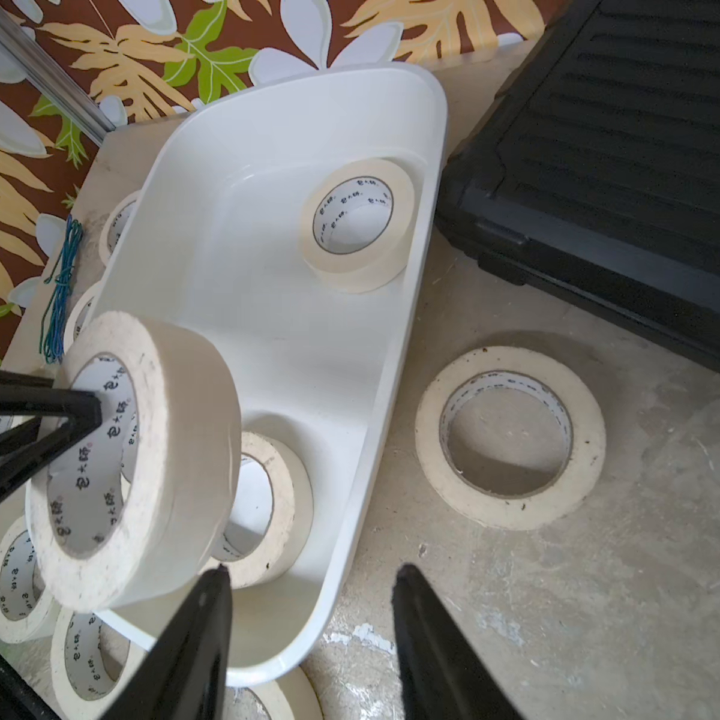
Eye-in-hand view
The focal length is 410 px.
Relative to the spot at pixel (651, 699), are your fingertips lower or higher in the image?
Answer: higher
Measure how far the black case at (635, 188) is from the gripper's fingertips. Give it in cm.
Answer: 29.0 centimeters
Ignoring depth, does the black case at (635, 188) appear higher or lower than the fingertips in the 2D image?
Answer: higher
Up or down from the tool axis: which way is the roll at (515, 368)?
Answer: down
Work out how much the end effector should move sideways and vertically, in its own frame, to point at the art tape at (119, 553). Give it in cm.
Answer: left 6.9 centimeters, down 3.7 centimeters
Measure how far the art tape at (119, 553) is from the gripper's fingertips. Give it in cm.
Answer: 8.7 centimeters
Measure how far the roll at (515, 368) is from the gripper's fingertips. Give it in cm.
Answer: 24.0 centimeters
